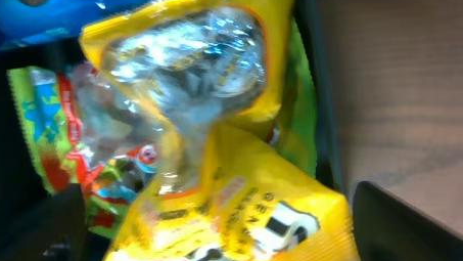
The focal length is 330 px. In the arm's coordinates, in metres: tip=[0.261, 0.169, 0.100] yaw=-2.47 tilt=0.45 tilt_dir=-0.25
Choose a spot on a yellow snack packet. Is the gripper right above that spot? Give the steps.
Yellow snack packet: pixel (262, 221)
Where the gripper would land: (248, 159)
Gap right in the picture ~ 0.008 m
Gap up in the picture ~ -0.022 m
Picture right, in the arm's axes = (cos(yaw), sin(yaw)) = (cos(-2.47), sin(-2.47)) = (-0.783, -0.622)
Picture up, in the arm's axes = (-sin(yaw), cos(yaw)) = (0.622, -0.783)
Move = gap right * picture right + gap up * picture up = 0.008 * (-0.783, -0.622) + (-0.022) * (0.622, -0.783) = (-0.020, 0.012) m
Goal = tip + move = (0.261, 0.169) + (-0.020, 0.012) = (0.241, 0.181) m
Length of the move = sqrt((-0.020)**2 + 0.012**2) = 0.023 m
Lined up (within 0.02 m)? 0.023 >= 0.02, so no
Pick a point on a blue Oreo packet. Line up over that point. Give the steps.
Blue Oreo packet: pixel (52, 1)
Where the gripper would land: (248, 159)
Gap right in the picture ~ -0.113 m
Gap up in the picture ~ 0.076 m
Picture right, in the arm's axes = (cos(yaw), sin(yaw)) = (cos(-2.47), sin(-2.47)) = (-0.783, -0.622)
Picture up, in the arm's axes = (-sin(yaw), cos(yaw)) = (0.622, -0.783)
Move = gap right * picture right + gap up * picture up = -0.113 * (-0.783, -0.622) + 0.076 * (0.622, -0.783) = (0.136, 0.011) m
Goal = tip + move = (0.261, 0.169) + (0.136, 0.011) = (0.397, 0.180) m
Length of the move = sqrt(0.136**2 + 0.011**2) = 0.136 m
Lined up to begin with (within 0.02 m)? 0.136 >= 0.02, so no
